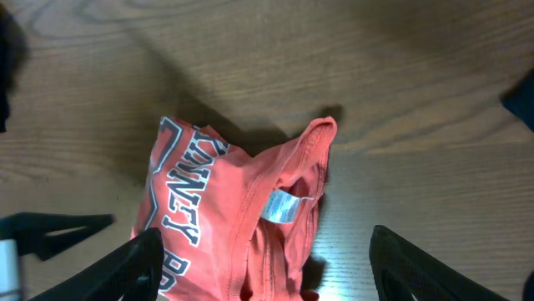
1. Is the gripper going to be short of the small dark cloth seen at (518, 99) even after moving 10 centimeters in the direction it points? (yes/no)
yes
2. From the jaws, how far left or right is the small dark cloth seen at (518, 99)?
right by 22.2 centimeters
